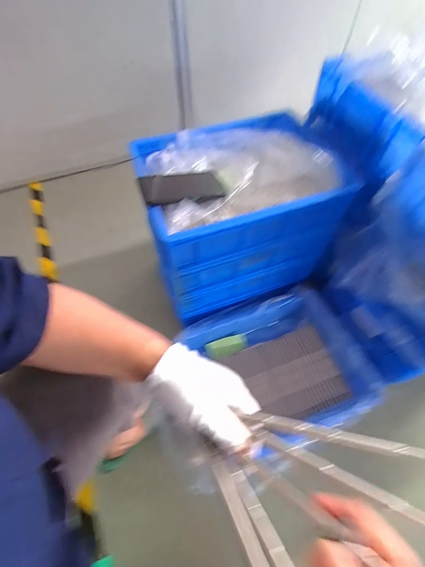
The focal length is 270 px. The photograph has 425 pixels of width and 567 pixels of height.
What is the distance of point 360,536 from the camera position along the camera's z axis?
18.4cm

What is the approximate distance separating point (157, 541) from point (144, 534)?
31 mm

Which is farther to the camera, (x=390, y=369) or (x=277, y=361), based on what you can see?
(x=277, y=361)

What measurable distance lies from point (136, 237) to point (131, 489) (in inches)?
29.53

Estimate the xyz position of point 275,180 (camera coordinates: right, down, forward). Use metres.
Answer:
(0.131, -0.215, 0.559)

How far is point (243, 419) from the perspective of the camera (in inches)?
9.74

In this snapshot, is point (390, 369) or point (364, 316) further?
point (364, 316)

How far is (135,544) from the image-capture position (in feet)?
1.81

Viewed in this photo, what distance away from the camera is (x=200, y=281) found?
1.944 ft

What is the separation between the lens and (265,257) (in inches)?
23.95

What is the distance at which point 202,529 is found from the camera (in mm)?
564

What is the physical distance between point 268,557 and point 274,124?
713mm

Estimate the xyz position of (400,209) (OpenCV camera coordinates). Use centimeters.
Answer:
(33.3, -13.1, 47.4)

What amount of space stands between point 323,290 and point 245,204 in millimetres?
354

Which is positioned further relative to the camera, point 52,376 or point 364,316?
point 364,316

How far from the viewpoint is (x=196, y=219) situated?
488 millimetres

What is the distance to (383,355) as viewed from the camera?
64.4 centimetres

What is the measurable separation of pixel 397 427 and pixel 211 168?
772 mm

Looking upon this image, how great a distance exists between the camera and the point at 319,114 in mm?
618

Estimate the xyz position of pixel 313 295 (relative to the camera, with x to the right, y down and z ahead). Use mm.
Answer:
(284, 32, 751)

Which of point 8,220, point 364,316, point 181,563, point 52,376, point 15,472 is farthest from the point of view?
point 8,220

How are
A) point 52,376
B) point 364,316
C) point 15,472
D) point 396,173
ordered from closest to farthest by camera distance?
point 15,472, point 52,376, point 396,173, point 364,316

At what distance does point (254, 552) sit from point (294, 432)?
0.277 feet
